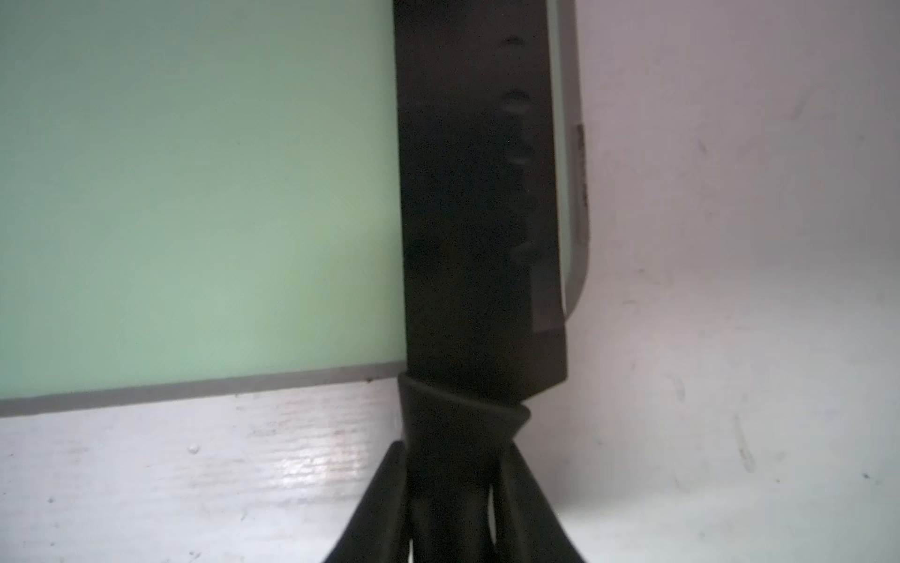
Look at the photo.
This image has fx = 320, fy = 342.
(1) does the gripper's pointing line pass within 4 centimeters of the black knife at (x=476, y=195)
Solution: No.
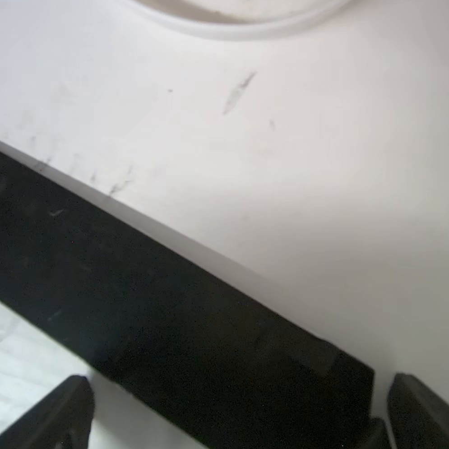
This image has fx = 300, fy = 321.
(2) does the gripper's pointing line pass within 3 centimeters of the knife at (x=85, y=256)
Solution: No.
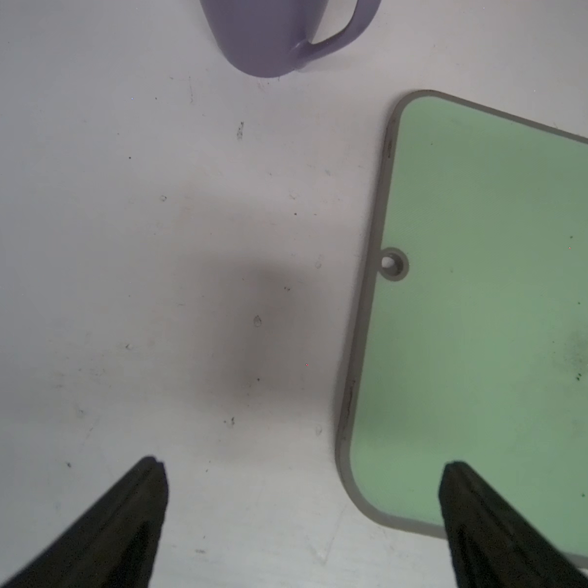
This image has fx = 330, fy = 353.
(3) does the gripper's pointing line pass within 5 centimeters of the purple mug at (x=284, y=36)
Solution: No.
